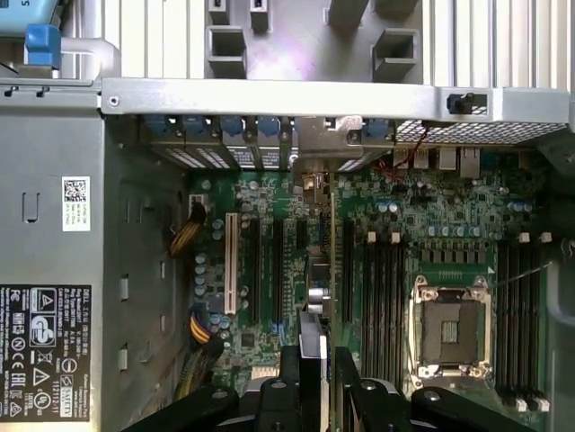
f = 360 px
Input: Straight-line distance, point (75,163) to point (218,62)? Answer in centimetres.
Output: Just about 17.8cm.
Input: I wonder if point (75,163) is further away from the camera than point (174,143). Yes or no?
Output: No
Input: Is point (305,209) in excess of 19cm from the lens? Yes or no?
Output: Yes
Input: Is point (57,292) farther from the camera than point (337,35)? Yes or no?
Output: No
